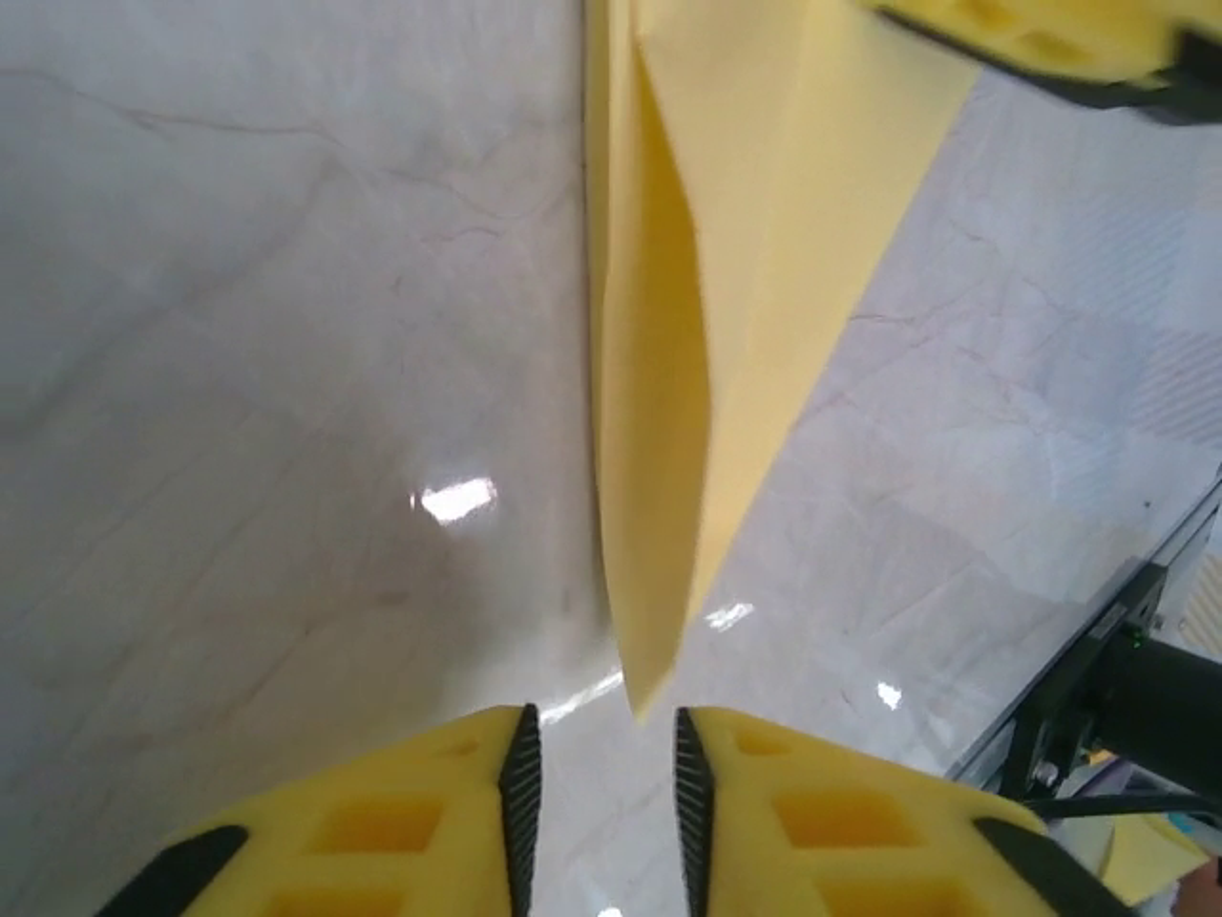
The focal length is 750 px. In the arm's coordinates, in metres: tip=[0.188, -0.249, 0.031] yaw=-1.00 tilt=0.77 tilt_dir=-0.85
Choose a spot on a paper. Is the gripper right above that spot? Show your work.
Paper: at (711, 287)
Spot straight below the gripper: (517, 681)
Offset right in the picture ~ 0.035 m
Offset up in the picture ~ 0.051 m
Picture right, in the arm's axes = (cos(yaw), sin(yaw)) = (cos(-1.00), sin(-1.00)) = (0.540, -0.841)
Picture up, in the arm's axes = (-sin(yaw), cos(yaw)) = (0.841, 0.540)
Move = offset right * picture right + offset up * picture up = 0.035 * (0.540, -0.841) + 0.051 * (0.841, 0.540) = (0.062, -0.002) m
Target = tip + move = (0.188, -0.249) + (0.062, -0.002) = (0.250, -0.251) m
Length of the move = sqrt(0.062**2 + (-0.002)**2) = 0.062 m
Lined up (within 0.02 m)? 0.062 >= 0.02, so no
